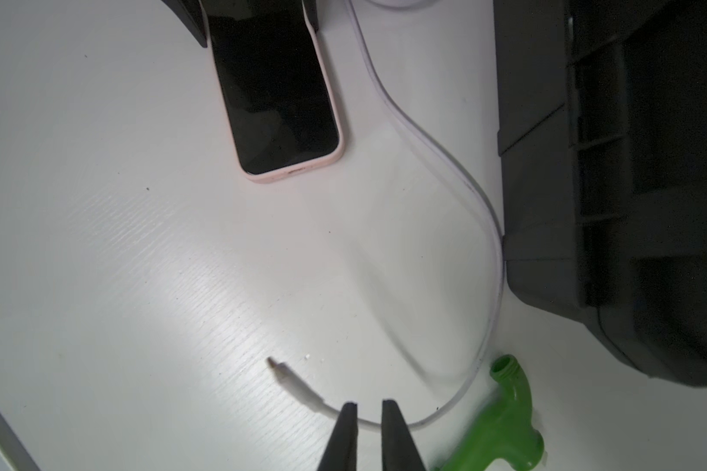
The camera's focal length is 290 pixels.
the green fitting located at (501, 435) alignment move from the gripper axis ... Right 84 mm / down 90 mm
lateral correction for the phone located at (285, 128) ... Left 58 mm
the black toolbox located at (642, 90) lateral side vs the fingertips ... Right
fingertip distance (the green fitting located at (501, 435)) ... 134 mm
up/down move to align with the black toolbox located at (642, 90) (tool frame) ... Up 90 mm
